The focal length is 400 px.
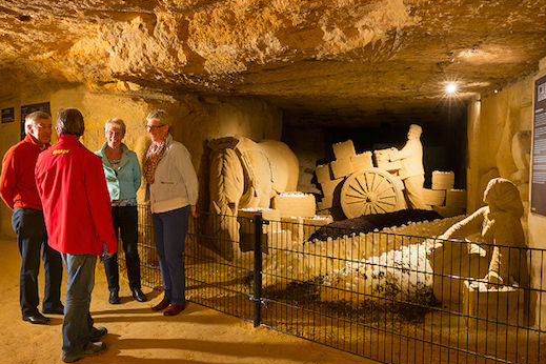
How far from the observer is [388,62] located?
12.9ft

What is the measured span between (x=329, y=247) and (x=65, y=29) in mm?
4213

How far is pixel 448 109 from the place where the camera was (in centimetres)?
919

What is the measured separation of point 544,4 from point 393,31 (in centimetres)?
93

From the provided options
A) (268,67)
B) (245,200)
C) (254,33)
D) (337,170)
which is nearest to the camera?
(254,33)

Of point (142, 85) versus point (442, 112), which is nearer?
point (142, 85)

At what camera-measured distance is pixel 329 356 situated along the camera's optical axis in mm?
2855

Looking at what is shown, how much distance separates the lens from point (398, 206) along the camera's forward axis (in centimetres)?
847

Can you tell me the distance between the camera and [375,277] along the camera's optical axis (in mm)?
4718

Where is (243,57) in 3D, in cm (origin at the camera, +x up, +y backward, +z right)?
(117, -379, -28)

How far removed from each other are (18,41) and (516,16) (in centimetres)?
450

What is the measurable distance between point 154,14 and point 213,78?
1.22 meters

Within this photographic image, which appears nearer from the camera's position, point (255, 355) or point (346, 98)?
point (255, 355)

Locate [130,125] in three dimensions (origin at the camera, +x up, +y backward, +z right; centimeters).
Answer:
(75, -531, -189)

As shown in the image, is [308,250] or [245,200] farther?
[245,200]

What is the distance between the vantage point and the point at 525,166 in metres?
4.20

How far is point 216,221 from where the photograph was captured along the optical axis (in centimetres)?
637

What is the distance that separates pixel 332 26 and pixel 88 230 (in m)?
2.35

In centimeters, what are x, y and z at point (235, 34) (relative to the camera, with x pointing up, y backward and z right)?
(126, -343, -32)

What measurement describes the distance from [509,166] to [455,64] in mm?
1470

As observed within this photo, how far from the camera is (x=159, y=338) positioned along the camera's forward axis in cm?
308

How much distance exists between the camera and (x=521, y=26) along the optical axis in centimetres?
297

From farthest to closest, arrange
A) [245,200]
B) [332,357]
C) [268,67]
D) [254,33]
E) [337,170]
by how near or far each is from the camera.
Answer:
1. [337,170]
2. [245,200]
3. [268,67]
4. [254,33]
5. [332,357]
